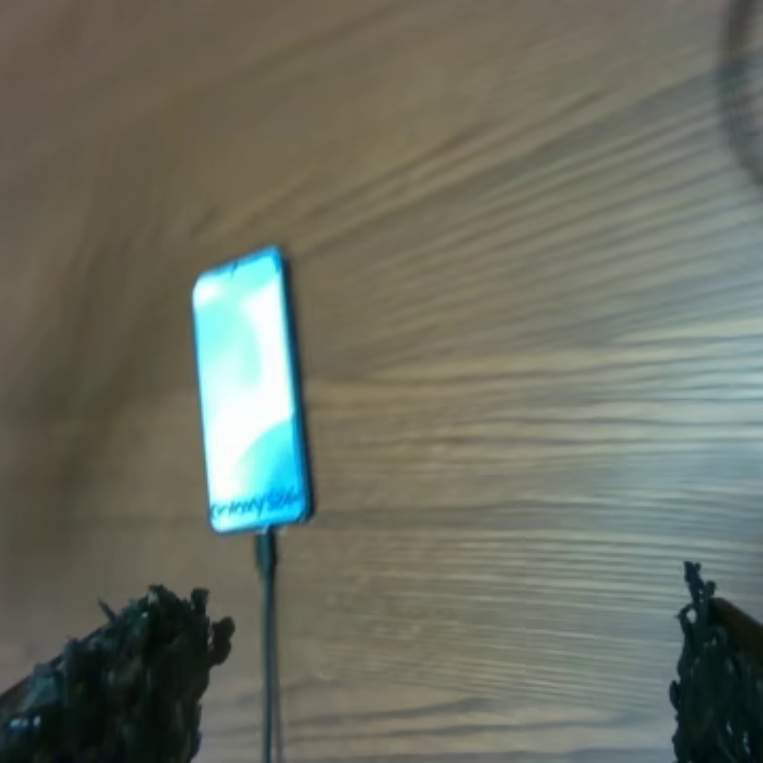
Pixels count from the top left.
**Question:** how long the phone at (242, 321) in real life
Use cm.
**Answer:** 16.0 cm, roughly.

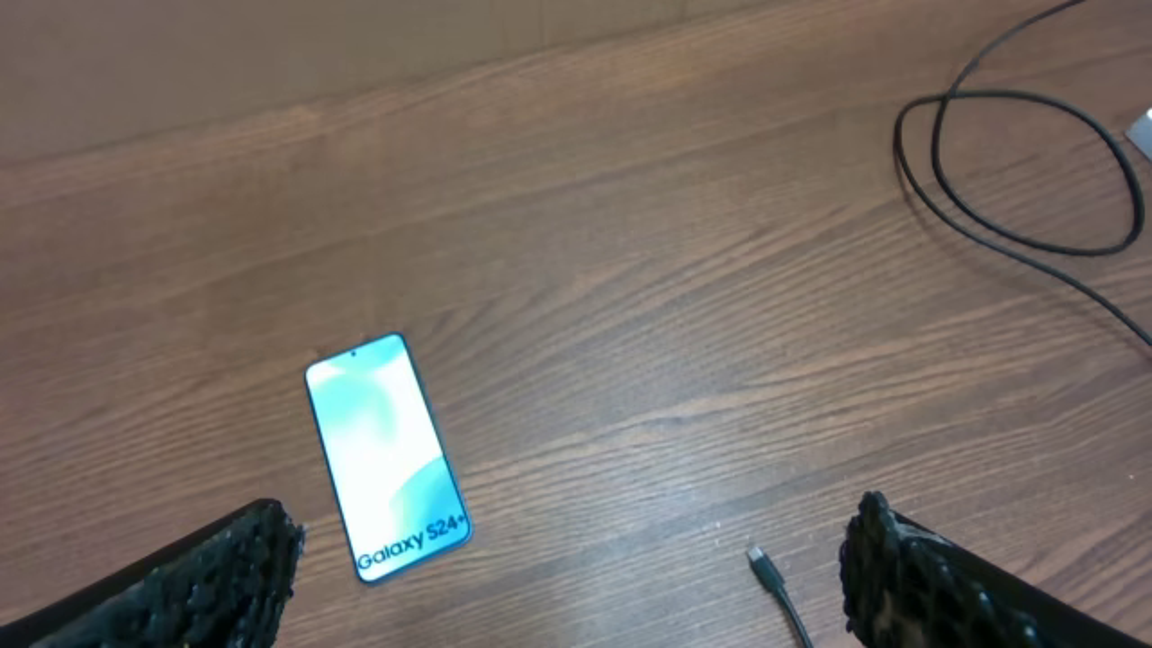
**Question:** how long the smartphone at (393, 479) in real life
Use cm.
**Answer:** 15.6 cm, roughly.

